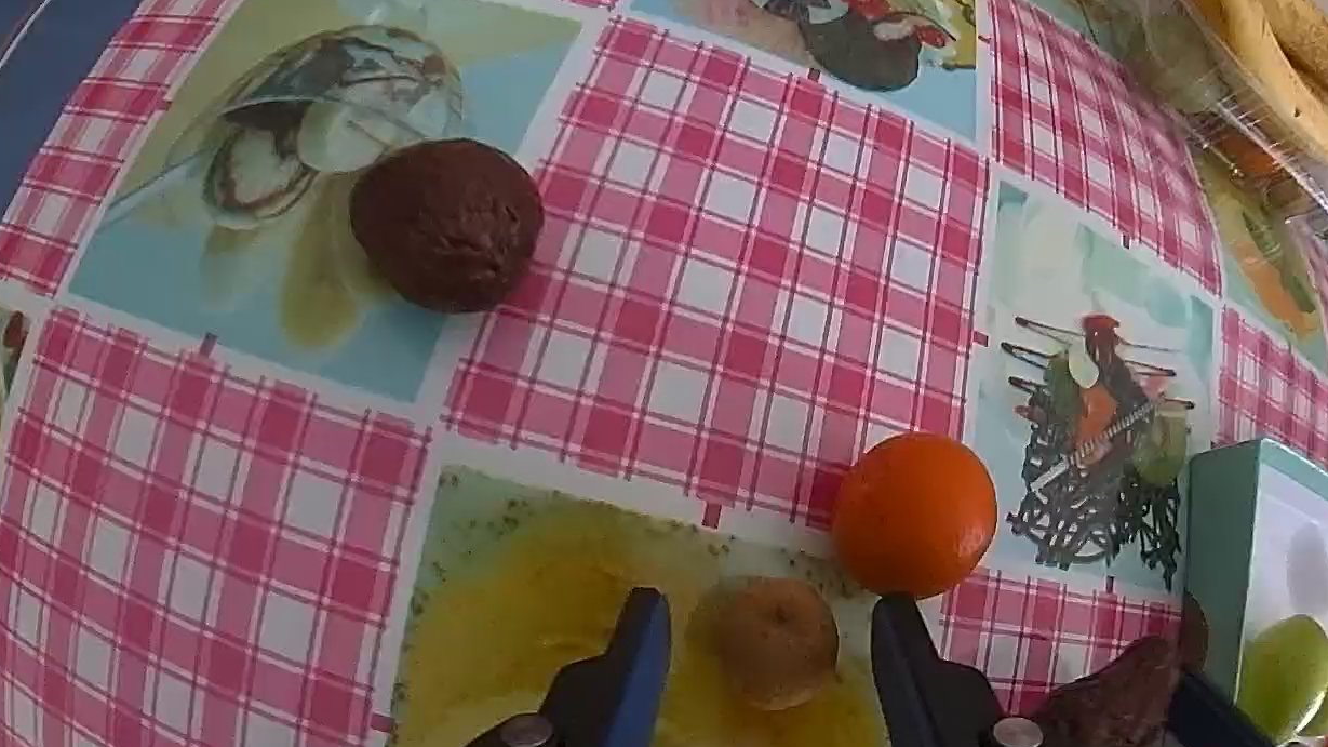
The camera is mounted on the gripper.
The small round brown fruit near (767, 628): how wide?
1.0 inches
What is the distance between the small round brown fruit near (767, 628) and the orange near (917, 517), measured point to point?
1.4 inches
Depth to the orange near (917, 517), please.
4.9 inches
